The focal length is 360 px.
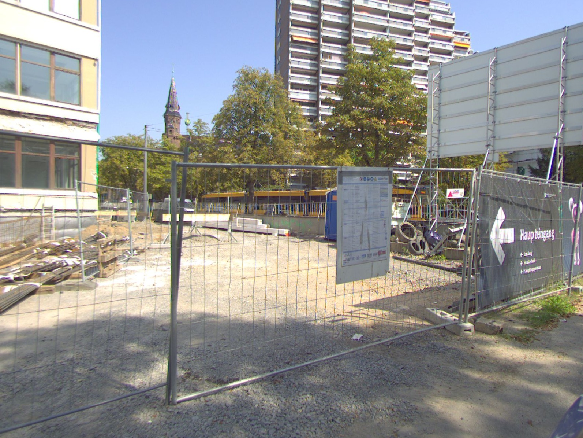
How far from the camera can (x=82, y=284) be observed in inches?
268

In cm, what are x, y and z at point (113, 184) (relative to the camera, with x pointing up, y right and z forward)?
(540, -2914, 6028)

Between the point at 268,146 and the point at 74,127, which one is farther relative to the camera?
the point at 268,146

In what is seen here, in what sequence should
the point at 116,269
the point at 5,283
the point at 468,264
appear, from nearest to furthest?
1. the point at 468,264
2. the point at 5,283
3. the point at 116,269

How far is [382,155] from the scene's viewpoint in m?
21.7

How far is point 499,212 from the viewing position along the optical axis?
16.6 feet

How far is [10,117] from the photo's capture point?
56.6ft

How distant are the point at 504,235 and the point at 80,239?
14.2 meters

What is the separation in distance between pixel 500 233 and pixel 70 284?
7.27 m

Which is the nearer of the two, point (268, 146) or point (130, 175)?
point (268, 146)

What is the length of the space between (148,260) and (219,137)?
2069cm

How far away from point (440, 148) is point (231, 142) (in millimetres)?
19210

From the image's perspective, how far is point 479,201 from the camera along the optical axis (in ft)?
14.4

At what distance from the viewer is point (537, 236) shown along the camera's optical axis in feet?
19.2

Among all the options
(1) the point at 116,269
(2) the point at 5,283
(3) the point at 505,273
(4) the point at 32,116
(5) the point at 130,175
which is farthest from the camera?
(5) the point at 130,175

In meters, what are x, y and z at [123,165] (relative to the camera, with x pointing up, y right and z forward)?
(7.20, -23.63, 51.65)

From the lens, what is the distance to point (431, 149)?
1349cm

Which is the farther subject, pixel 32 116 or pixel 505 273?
pixel 32 116

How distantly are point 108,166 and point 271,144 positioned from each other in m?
32.8

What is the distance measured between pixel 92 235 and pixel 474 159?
31.6 m

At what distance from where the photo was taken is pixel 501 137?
12.2m

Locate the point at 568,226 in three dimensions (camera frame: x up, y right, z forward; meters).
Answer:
(-0.14, 5.27, 6.80)

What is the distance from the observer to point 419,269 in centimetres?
912
